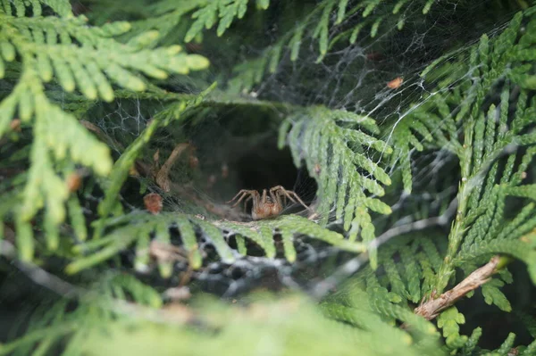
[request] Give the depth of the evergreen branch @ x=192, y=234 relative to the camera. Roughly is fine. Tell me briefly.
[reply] 0.13 m or so.
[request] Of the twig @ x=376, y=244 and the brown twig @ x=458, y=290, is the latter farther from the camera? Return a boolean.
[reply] false
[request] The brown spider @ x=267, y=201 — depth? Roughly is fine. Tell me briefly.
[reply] I'd estimate 0.19 m.
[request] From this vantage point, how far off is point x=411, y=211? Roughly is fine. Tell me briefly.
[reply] Looks like 0.17 m.
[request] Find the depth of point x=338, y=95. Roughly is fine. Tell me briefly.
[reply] Its depth is about 0.20 m.
